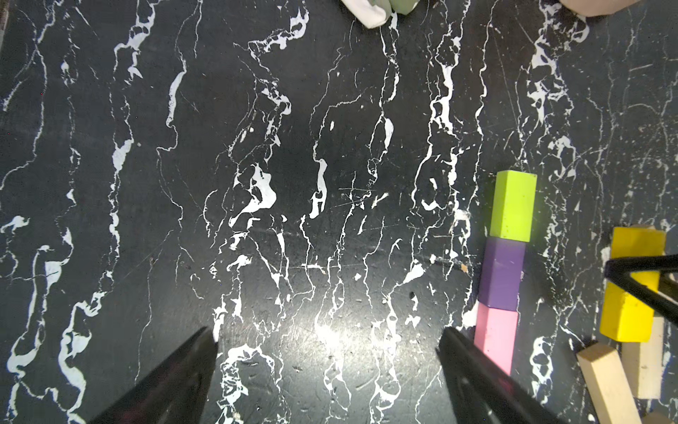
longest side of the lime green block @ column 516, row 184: 6 centimetres
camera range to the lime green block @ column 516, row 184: 22 centimetres
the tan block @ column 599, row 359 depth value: 23 centimetres
